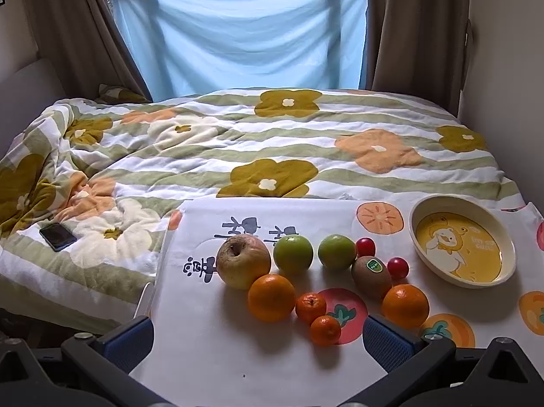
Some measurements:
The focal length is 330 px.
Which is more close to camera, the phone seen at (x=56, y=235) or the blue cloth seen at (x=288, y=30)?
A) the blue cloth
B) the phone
B) the phone
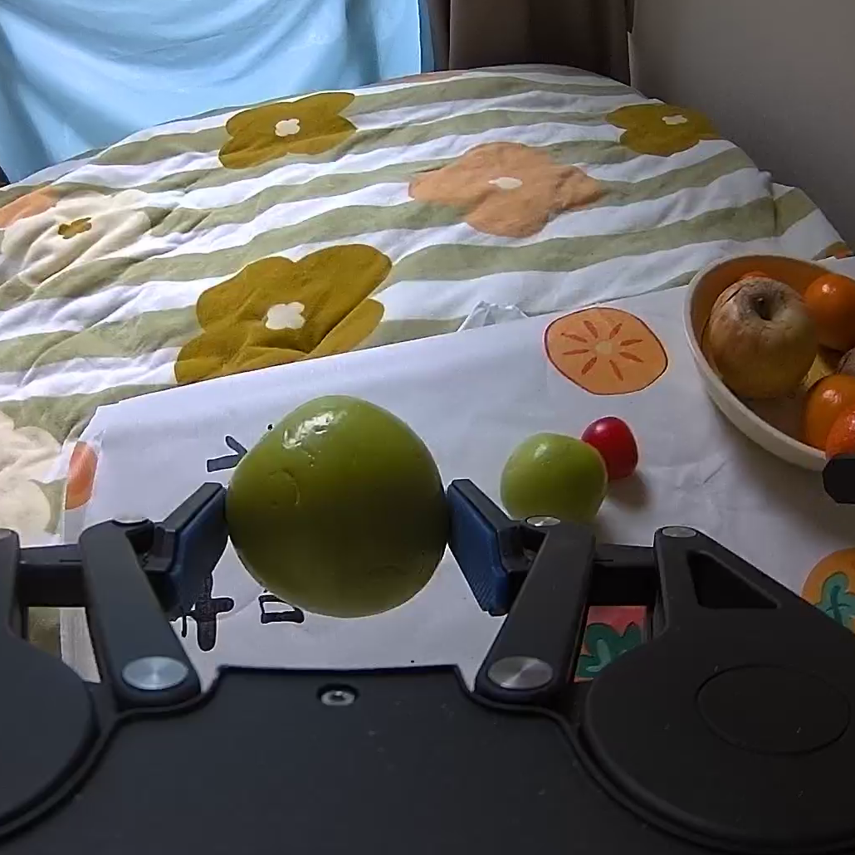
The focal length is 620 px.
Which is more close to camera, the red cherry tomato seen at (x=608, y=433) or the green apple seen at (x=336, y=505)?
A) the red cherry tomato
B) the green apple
B) the green apple
